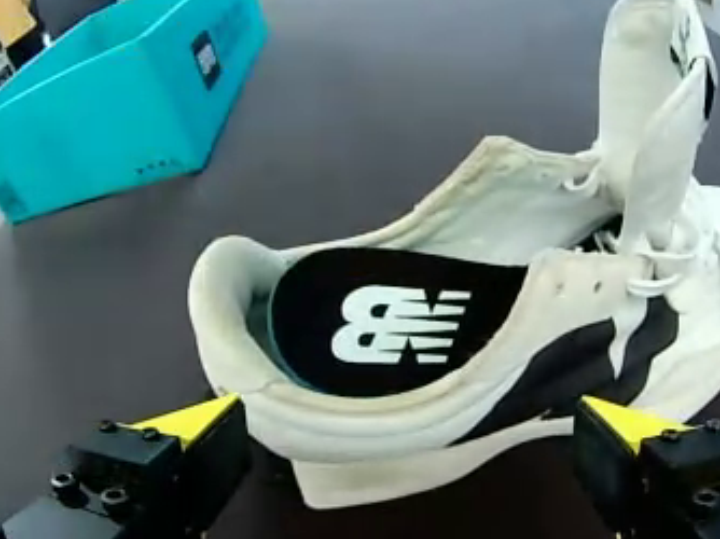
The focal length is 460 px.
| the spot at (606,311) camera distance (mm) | 129 |
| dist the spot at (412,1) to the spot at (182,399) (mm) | 651 |
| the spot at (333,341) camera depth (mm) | 155 |
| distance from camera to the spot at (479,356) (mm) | 125 |
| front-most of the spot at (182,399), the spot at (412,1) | spot at (182,399) |
